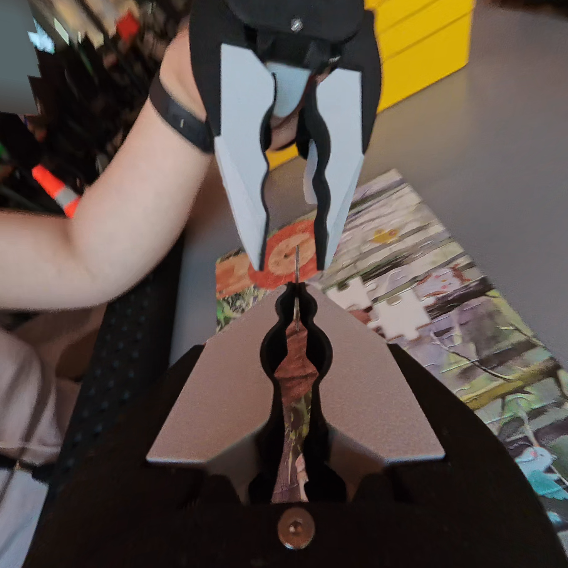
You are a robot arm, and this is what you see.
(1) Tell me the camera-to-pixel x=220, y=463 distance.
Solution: 6.2 centimeters
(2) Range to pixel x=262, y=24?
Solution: 15.6 centimeters
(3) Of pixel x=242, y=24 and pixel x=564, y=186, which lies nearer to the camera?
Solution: pixel x=242, y=24
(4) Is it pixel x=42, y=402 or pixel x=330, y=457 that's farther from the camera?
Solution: pixel x=42, y=402
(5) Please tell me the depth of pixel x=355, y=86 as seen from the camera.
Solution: 16.9 centimeters
